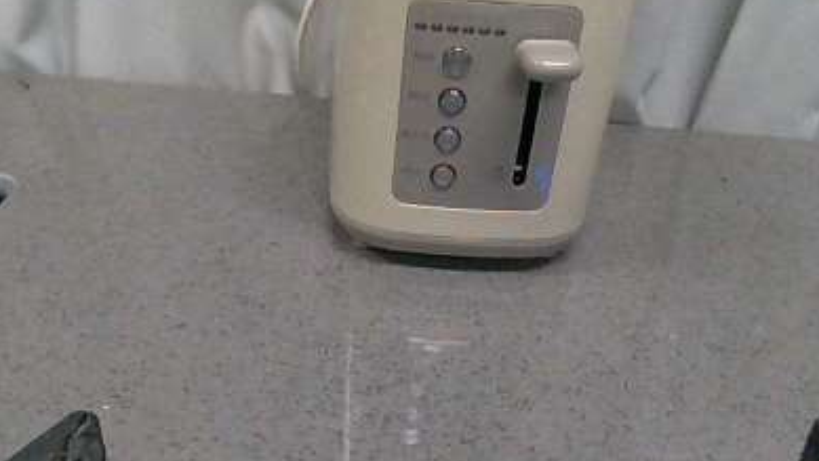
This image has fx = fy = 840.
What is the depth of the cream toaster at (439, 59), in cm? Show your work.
Actual span ≈ 14.4 cm
Edge pixels: (335, 52), (615, 72)
Span in pixels = √((615 − 335)² + (72 − 52)²) = 281 px
Distance from the camera = focal length × actual span / span in pixels = 840 × 14.4 / 281 = 43.0 cm
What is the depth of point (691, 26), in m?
0.668
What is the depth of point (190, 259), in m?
0.493
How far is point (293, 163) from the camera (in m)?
0.611
